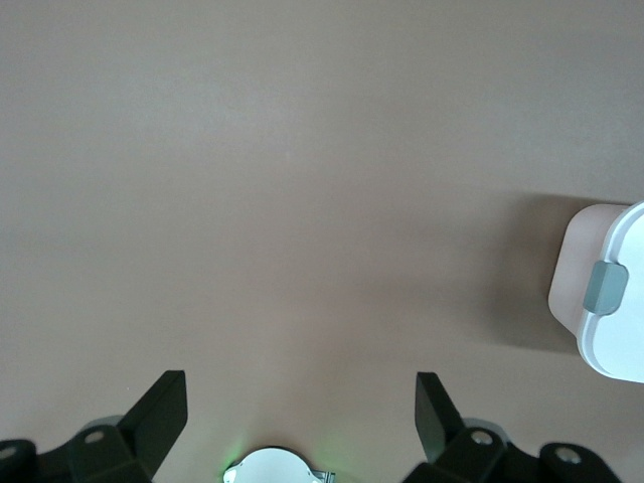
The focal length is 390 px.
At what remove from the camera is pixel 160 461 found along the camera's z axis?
0.416 feet

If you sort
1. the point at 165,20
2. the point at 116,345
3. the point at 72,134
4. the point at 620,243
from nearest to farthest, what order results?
the point at 620,243 → the point at 165,20 → the point at 72,134 → the point at 116,345

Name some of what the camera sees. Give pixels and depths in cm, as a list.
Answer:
- box (614, 343): 48.2 cm

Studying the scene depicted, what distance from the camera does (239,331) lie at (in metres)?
0.672

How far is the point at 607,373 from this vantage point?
19.69 inches

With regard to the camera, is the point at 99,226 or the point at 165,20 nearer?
the point at 165,20

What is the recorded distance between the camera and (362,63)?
0.571 meters

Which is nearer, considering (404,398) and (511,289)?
(511,289)

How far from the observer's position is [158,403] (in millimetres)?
127

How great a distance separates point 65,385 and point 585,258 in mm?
879

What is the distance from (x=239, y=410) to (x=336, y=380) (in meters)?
0.187

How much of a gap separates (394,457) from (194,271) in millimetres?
496

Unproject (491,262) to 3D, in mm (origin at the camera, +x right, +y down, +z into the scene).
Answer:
(269, 26, 629)

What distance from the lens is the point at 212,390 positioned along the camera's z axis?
27.53 inches

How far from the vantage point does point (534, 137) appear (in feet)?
1.916

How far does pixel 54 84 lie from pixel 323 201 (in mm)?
451

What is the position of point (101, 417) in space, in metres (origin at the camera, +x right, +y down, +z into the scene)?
(-0.418, 0.319, 0.721)

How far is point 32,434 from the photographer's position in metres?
0.734
